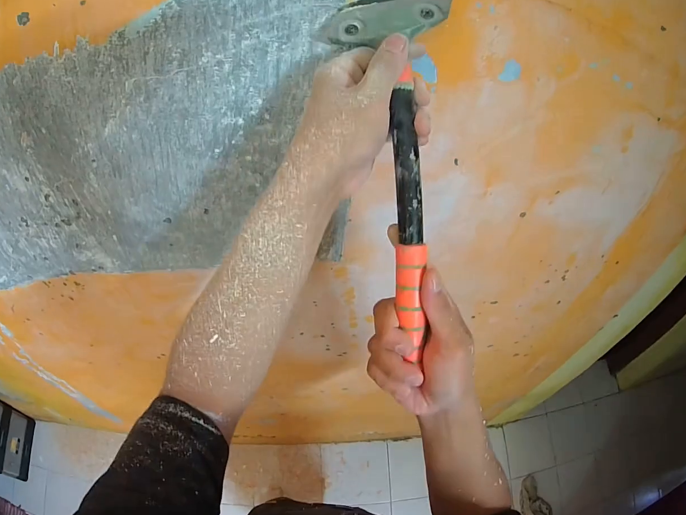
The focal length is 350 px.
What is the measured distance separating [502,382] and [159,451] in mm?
1028

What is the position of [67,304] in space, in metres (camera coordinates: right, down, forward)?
(-0.511, 0.074, 0.493)

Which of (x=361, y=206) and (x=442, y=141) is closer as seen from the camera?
(x=442, y=141)

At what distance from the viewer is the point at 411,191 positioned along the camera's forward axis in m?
0.243

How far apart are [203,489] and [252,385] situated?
10.5cm

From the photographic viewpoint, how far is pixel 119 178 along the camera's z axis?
1.067ft

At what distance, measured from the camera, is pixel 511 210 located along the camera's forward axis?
0.429 metres

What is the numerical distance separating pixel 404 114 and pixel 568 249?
44.0 centimetres

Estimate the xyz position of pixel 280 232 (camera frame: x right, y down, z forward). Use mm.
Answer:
(-43, -18, 239)

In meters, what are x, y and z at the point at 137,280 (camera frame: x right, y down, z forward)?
(-0.316, 0.030, 0.468)

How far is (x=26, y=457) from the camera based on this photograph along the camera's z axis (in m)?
1.069

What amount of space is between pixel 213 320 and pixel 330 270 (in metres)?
0.256

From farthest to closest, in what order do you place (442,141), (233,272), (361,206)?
(361,206) > (442,141) > (233,272)

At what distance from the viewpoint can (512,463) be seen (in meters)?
1.329

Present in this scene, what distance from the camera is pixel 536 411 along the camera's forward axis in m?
1.499

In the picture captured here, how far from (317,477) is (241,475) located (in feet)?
1.127

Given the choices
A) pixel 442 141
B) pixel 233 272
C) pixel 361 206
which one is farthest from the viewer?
pixel 361 206

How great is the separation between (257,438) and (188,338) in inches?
51.38

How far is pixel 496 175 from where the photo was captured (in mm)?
382

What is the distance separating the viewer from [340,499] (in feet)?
4.044

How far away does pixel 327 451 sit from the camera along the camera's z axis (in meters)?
1.397

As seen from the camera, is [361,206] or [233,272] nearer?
[233,272]
